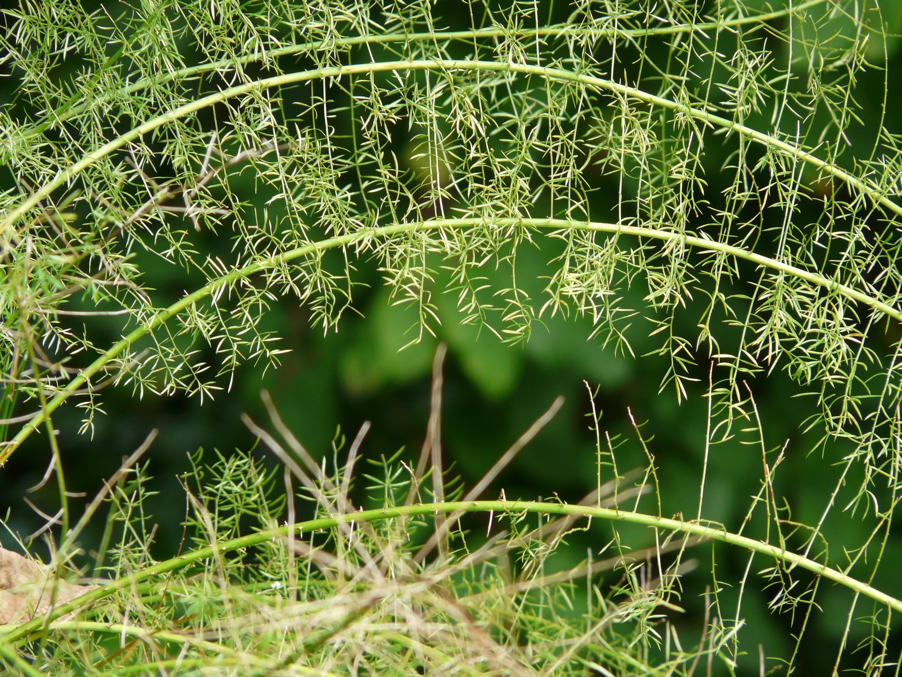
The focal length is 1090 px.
Checking: how far is the green branch at x=423, y=225 from the arching green stem at x=442, y=65? A rough figure will do. Approximately 8cm
